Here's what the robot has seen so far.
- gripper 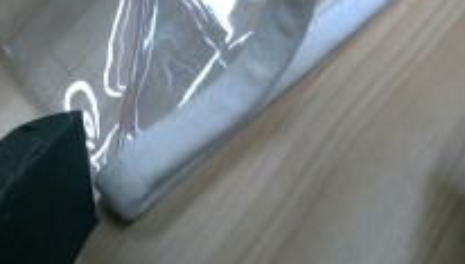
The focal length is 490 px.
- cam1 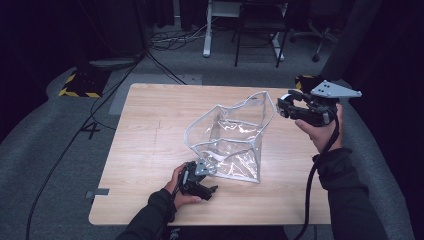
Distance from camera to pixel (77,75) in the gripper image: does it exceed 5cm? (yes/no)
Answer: Yes.
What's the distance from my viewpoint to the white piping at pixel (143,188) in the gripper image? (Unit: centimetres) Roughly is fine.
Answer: 10cm.
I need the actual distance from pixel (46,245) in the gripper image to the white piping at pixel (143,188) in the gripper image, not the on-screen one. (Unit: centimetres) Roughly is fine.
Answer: 3cm.
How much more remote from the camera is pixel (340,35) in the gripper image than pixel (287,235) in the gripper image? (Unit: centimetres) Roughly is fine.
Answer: 2cm.
